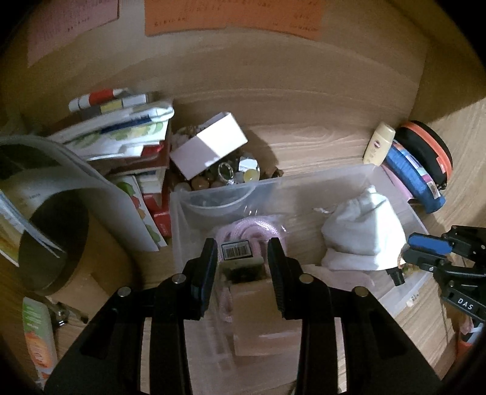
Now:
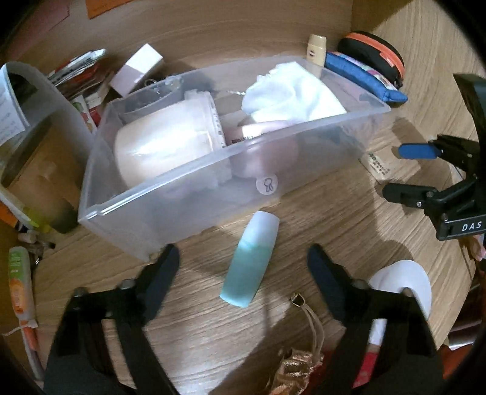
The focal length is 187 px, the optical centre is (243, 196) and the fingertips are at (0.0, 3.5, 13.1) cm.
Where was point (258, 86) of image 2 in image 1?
[348, 218]
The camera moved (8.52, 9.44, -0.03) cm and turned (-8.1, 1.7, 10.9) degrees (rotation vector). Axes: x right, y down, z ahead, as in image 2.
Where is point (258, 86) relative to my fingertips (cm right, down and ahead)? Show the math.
In image 1: (348, 218)
Lens distortion: too large to triangulate
Depth ≈ 17.0 cm
Right of the camera ≈ 1.5 cm
Down from the camera ≈ -11.4 cm
Offset = (right, down, depth) - fingertips = (1.5, -11.4, 17.0) - (0.0, 3.5, 13.1) = (1.5, -14.9, 3.9) cm
Between the fingers? no
